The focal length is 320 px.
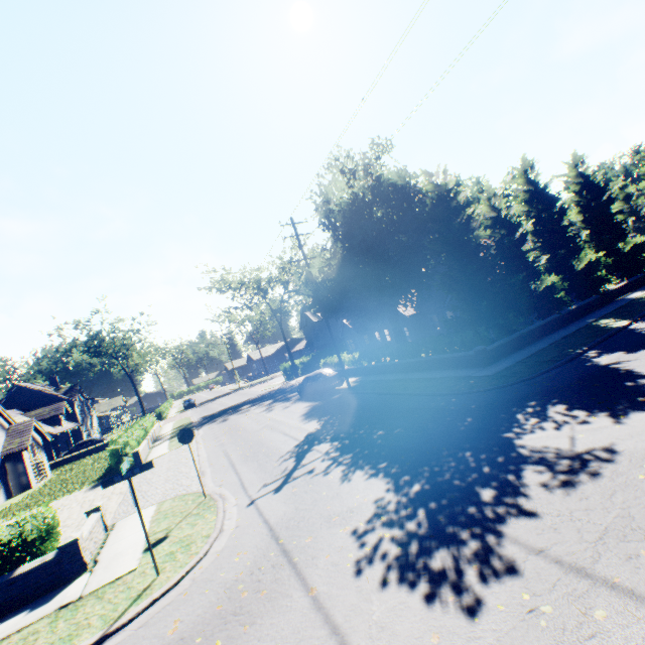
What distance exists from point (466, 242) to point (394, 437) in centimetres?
1199

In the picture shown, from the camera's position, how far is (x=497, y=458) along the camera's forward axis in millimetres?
7020

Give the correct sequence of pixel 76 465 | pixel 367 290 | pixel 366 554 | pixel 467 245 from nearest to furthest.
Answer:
pixel 366 554 < pixel 467 245 < pixel 367 290 < pixel 76 465

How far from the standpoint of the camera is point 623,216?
2702 inches

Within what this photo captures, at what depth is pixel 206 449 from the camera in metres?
17.8

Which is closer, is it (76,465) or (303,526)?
(303,526)

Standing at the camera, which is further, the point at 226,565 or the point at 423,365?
the point at 423,365

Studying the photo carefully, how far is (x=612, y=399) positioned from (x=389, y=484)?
229 inches

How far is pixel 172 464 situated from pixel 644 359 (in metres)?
19.9

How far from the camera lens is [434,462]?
7.78 meters

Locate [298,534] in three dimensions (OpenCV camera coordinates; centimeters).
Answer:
(-49, 440, 669)

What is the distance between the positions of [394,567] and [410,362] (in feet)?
50.1

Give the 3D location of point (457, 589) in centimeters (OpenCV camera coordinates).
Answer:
(176, 350, 423)

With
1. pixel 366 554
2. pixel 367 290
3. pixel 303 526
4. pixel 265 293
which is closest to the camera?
pixel 366 554

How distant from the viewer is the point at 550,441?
6.93 meters

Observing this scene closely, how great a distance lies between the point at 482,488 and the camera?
616 centimetres

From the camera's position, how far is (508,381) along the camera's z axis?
38.1 ft

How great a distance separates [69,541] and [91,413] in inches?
2166

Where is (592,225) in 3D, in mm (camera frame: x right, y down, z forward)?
(20180, -7280, 24141)

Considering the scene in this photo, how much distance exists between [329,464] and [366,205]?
49.2ft

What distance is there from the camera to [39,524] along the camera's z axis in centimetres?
850

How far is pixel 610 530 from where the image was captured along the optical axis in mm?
4332

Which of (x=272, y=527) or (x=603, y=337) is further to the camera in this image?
(x=603, y=337)
